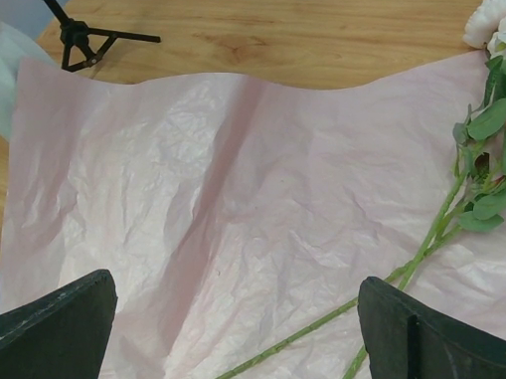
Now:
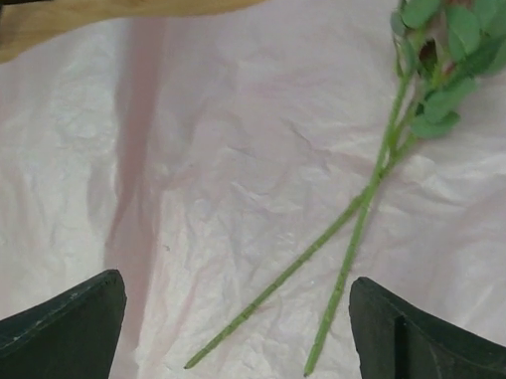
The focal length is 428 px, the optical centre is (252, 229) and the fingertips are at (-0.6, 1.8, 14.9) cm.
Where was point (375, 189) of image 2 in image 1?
[417, 264]
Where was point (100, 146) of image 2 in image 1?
[191, 171]
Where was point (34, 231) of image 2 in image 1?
[112, 227]
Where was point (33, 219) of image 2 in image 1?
[114, 217]
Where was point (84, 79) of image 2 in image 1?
[195, 113]
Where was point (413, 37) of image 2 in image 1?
[473, 147]
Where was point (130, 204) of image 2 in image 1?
[199, 226]
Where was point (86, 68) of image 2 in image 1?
[199, 105]
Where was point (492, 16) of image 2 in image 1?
out of view
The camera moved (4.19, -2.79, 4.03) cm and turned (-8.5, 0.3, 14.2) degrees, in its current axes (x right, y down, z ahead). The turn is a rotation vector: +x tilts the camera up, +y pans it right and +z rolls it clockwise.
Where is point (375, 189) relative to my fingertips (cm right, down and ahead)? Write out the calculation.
In image 1: (417, 264)
Lens distortion: small
Corrected for the turn = (417, 264) rotated by (8.5, -0.3, -14.2) degrees = (411, 160)
Disparity in x = 411 - 375 = 36 px
Pixels from centre = 411 - 252 = 159 px
Depth = (focal length * move right - pixels from centre * move ahead) / disparity = (428 * 4.19 - 159 * 4.03) / 36 = (1793.32 - 640.77) / 36 = 1152.55 / 36 = 32.0 cm
Right of the camera = (x - centre x) * depth / focal length = (375 - 252) * 32.0 / 428 = 9.2 cm
Down from the camera = (y - centre y) * depth / focal length = (189 - 229) * 32.0 / 428 = -3.0 cm
Offset = (right, down, depth) - fingertips = (9.2, -3.0, 32.0) - (-0.6, 1.8, 14.9) = (9.8, -4.8, 17.1) cm
Would closing now pinch that exact spot? no
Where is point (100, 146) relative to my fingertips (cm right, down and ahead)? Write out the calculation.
In image 1: (191, 171)
Lens distortion: small
Corrected for the turn = (191, 171) rotated by (8.5, -0.3, -14.2) degrees = (166, 123)
Disparity in x = 166 - 100 = 66 px
Pixels from centre = 166 - 252 = -86 px
Depth = (focal length * move right - pixels from centre * move ahead) / disparity = (428 * 4.19 - (-86) * 4.03) / 66 = (1793.32 - (-346.58)) / 66 = 2139.9 / 66 = 32.4 cm
Right of the camera = (x - centre x) * depth / focal length = (100 - 252) * 32.4 / 428 = -11.5 cm
Down from the camera = (y - centre y) * depth / focal length = (146 - 229) * 32.4 / 428 = -6.3 cm
Offset = (right, down, depth) - fingertips = (-11.5, -6.3, 32.4) - (-0.6, 1.8, 14.9) = (-10.9, -8.1, 17.5) cm
Would closing now pinch that exact spot? no
